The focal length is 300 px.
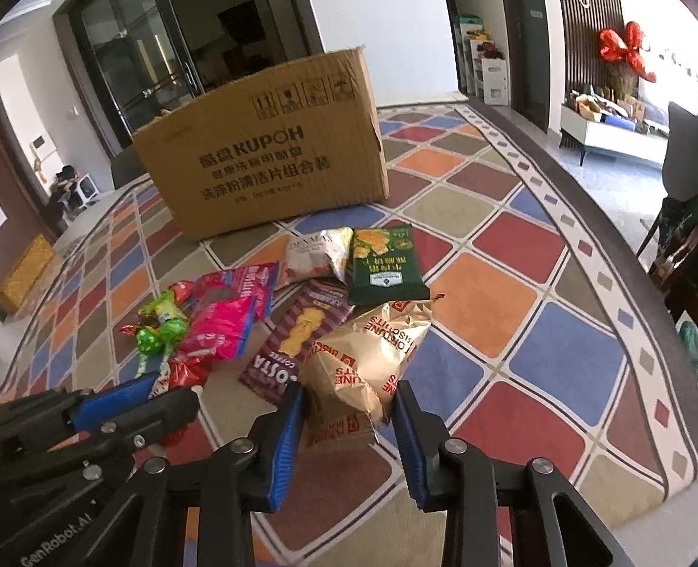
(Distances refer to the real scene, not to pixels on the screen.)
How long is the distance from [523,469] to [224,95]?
29.6 centimetres

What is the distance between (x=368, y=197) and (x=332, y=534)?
0.27 metres

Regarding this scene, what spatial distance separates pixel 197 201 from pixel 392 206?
200 millimetres

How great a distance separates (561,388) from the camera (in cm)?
13.2

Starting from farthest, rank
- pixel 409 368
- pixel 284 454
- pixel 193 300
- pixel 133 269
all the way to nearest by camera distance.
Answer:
pixel 133 269 → pixel 193 300 → pixel 409 368 → pixel 284 454

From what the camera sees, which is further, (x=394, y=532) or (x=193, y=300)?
(x=193, y=300)

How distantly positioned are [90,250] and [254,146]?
52.5 cm

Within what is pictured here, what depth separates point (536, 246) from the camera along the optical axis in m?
0.21

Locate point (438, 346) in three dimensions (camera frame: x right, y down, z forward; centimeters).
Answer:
(5.4, 3.7, 17.3)

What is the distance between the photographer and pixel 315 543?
102 millimetres

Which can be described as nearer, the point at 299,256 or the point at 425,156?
the point at 299,256

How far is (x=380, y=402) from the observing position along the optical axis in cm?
9.7

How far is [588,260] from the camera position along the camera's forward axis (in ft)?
0.62

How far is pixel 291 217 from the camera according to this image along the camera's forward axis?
1.014ft

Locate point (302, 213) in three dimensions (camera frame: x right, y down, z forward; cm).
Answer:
(-4.7, -7.2, 29.8)

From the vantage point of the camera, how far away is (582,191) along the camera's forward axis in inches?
9.87

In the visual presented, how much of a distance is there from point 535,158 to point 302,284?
0.33 m

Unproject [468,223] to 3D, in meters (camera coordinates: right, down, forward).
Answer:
(0.104, -0.054, 0.246)

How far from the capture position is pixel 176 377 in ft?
0.56

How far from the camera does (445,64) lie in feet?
3.64

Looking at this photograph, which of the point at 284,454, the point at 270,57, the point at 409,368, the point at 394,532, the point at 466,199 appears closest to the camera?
the point at 284,454

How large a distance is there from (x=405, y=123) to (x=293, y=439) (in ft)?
1.67

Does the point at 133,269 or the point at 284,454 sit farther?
the point at 133,269
